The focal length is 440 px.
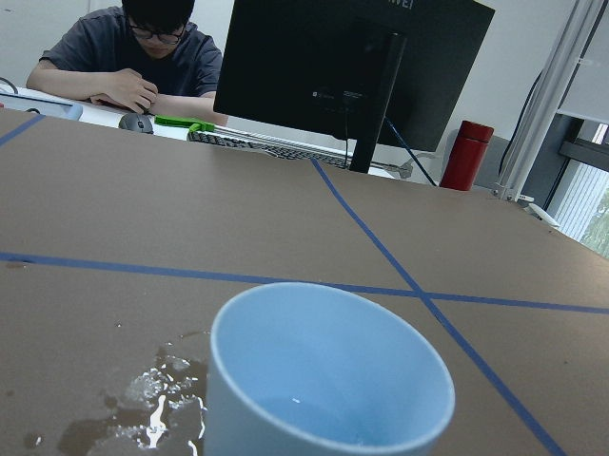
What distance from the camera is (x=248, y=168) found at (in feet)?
2.023

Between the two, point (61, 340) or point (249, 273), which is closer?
point (61, 340)

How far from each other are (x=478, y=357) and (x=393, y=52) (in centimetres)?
58.7

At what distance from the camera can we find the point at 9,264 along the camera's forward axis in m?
0.280

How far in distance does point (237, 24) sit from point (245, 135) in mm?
529

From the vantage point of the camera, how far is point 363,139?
807 mm

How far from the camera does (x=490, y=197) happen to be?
821 mm

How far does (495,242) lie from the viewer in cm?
57.2

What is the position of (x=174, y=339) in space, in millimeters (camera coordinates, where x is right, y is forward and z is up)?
(-75, 253, -65)

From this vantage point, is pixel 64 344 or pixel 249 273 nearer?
pixel 64 344

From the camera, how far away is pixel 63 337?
0.233 metres

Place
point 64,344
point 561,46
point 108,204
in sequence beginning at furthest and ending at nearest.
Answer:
point 561,46 > point 108,204 > point 64,344

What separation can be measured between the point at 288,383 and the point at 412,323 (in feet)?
0.585

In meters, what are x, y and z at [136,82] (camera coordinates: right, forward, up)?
(-0.448, 1.169, 0.385)

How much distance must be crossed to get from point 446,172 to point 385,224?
42.4 cm

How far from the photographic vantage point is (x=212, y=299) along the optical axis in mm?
299

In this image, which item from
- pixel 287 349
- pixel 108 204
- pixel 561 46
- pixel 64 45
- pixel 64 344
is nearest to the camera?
pixel 287 349

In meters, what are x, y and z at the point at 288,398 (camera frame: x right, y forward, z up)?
(-0.007, 0.181, -0.071)

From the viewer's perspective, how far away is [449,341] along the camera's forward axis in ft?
1.063

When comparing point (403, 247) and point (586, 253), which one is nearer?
point (403, 247)

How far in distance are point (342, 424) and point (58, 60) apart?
127.5 centimetres

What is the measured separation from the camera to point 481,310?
1.257ft

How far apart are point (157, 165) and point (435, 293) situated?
0.352m
